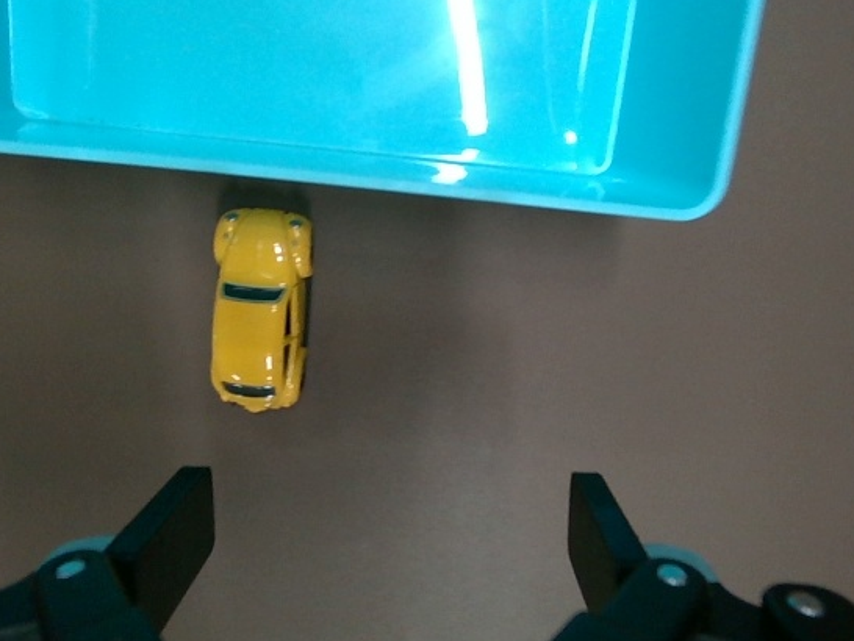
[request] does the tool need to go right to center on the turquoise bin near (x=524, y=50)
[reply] Yes
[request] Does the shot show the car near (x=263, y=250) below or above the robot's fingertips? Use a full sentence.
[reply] The car near (x=263, y=250) appears above the robot's fingertips in the shot.
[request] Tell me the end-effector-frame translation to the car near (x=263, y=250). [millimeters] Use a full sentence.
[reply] Move 71 mm to the left, 63 mm up and 135 mm forward.
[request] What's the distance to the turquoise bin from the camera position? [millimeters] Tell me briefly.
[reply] About 298 mm.
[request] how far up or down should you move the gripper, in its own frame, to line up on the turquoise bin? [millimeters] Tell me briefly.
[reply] Move 162 mm up.
